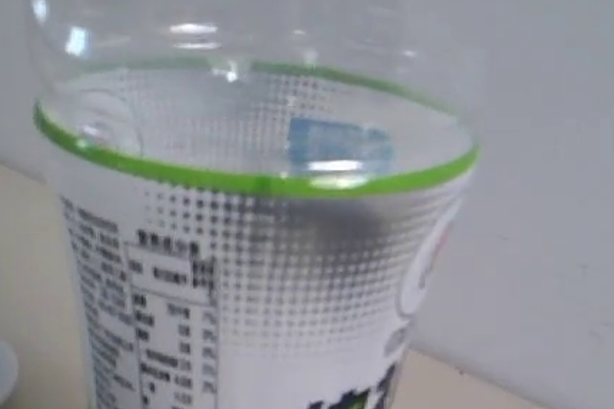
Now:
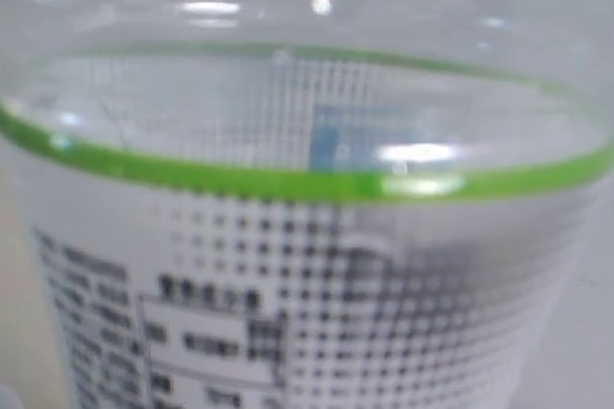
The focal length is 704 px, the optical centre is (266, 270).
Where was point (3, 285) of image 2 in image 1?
out of view
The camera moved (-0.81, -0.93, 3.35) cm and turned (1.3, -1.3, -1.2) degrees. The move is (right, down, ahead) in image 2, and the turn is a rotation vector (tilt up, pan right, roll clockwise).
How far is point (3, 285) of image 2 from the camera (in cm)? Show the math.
Match in image 1: out of view, so can't triangulate
Depth by eye ≈ 32.3 cm
